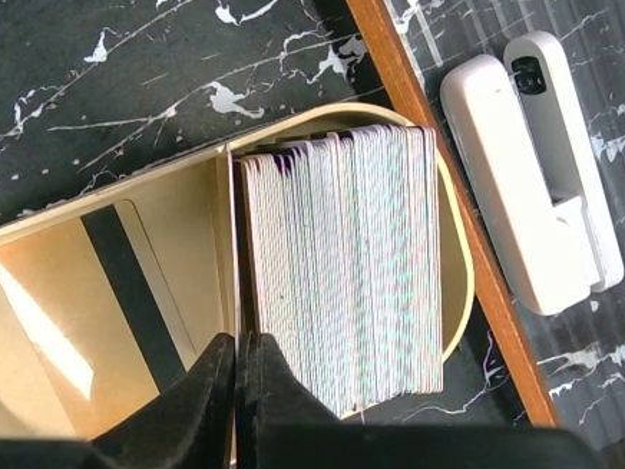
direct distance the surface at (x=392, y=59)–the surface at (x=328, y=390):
11.2 centimeters
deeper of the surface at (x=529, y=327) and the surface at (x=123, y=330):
the surface at (x=529, y=327)
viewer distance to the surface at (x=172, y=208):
20.5 centimeters
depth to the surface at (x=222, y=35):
20.7 centimeters
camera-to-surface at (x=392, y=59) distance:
19.8 centimeters
